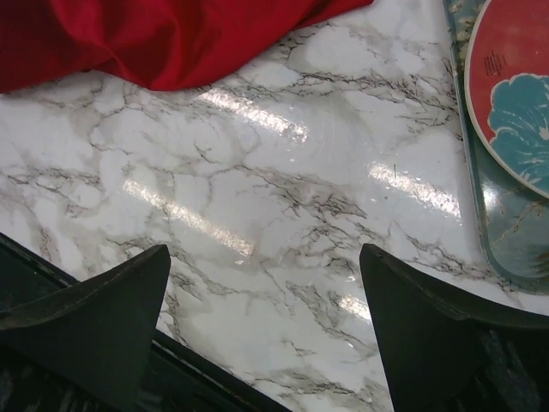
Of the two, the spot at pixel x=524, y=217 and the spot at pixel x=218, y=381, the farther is the spot at pixel x=218, y=381.
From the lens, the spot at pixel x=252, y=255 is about 34cm away.
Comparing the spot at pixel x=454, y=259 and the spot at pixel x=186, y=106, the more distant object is the spot at pixel x=186, y=106.
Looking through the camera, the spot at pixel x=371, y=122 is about 31cm away.
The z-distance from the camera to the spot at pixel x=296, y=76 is 32cm.
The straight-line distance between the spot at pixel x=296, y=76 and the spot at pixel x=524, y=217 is 24cm.
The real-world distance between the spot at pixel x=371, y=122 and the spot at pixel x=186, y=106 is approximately 18cm.
